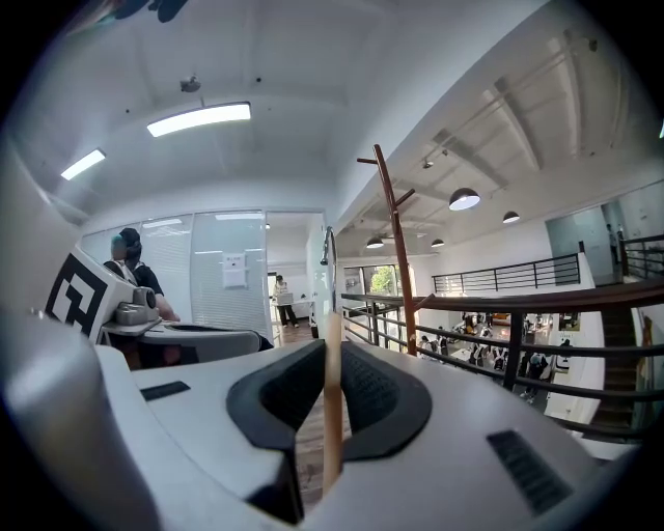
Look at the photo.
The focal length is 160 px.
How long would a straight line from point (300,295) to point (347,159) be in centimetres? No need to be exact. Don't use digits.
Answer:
three hundred forty-nine centimetres
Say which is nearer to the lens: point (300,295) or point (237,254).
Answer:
point (237,254)
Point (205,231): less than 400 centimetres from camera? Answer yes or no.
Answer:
yes
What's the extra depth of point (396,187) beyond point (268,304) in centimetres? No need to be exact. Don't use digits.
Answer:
one hundred sixty-two centimetres
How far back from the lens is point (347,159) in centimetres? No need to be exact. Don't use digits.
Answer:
two hundred six centimetres
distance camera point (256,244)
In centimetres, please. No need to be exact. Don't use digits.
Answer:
two hundred fifteen centimetres
